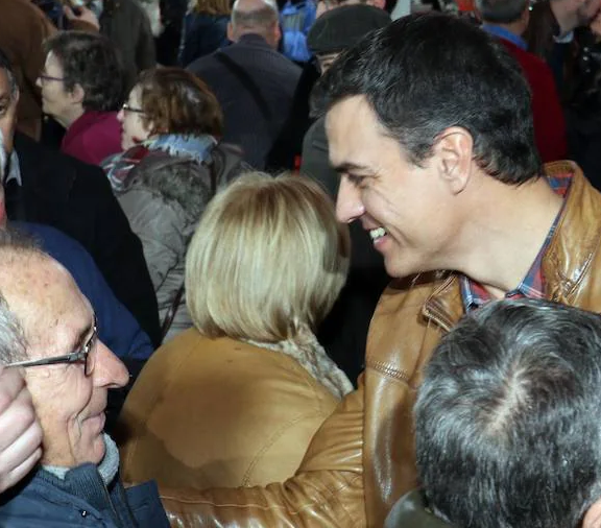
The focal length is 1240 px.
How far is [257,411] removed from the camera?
9.47ft

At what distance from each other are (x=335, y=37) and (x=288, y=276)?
2342mm

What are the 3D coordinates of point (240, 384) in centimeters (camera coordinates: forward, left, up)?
(291, 14, -28)

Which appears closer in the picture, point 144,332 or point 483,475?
point 483,475

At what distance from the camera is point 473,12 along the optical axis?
36.0ft

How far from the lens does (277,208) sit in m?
3.12

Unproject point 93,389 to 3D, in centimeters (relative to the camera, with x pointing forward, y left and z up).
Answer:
(209, 35, -21)

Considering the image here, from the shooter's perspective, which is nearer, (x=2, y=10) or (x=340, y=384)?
(x=340, y=384)

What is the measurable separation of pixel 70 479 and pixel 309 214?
1.31 meters

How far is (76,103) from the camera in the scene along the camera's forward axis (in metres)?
5.66

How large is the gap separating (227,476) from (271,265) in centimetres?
54

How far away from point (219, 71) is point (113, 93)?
2.61ft

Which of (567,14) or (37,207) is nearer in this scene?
(37,207)

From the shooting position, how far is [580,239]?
7.63 ft

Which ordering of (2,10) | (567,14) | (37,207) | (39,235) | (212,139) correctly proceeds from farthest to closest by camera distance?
(567,14), (2,10), (212,139), (37,207), (39,235)

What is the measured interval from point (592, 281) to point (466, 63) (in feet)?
1.52

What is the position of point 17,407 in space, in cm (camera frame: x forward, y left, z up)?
(182, 42, -21)

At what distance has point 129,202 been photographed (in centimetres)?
460

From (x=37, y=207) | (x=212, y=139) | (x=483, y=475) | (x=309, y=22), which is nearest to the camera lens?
(x=483, y=475)

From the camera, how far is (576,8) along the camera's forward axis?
24.4 ft

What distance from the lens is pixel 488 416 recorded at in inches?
60.5

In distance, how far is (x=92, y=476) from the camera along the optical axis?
6.59ft

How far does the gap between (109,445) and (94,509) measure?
195mm
